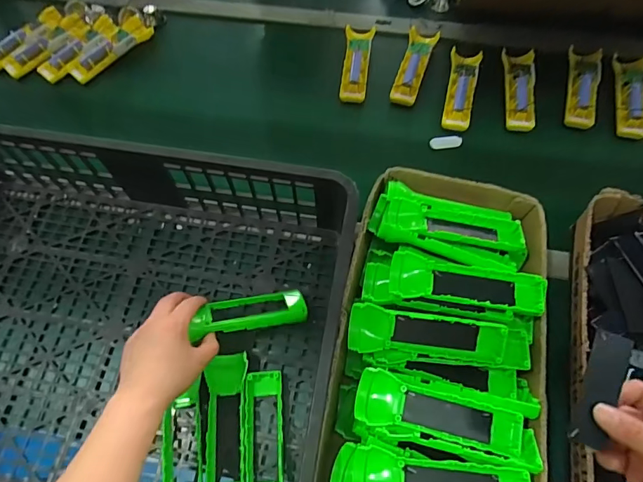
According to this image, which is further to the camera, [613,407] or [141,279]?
[141,279]

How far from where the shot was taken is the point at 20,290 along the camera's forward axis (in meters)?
0.603

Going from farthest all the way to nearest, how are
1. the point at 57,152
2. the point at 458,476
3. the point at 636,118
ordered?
1. the point at 636,118
2. the point at 57,152
3. the point at 458,476

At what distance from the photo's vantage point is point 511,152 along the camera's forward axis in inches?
27.90

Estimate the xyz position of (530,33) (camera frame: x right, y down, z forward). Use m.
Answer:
(0.394, -0.392, 0.806)

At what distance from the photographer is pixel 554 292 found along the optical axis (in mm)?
595

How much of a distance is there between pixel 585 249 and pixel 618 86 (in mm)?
389

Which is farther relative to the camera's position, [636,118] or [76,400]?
[636,118]

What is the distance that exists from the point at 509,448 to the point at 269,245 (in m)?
0.379

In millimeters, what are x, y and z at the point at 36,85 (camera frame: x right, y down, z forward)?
(-530, -289, 802)

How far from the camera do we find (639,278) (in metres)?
0.503

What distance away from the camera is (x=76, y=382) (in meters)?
0.546

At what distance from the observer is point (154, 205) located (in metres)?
0.655

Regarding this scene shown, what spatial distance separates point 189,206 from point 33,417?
0.331 metres

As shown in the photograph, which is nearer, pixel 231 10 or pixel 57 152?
pixel 57 152

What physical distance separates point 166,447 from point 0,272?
35.9cm

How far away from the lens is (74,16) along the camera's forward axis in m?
0.845

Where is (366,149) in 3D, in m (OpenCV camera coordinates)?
(0.075, -0.152, 0.717)

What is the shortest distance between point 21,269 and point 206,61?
0.497 meters

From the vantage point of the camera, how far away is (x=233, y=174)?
54.8 centimetres

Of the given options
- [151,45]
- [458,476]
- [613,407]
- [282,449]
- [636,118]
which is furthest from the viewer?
[151,45]

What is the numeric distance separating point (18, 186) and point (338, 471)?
633 millimetres

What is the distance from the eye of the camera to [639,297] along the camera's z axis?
491 millimetres
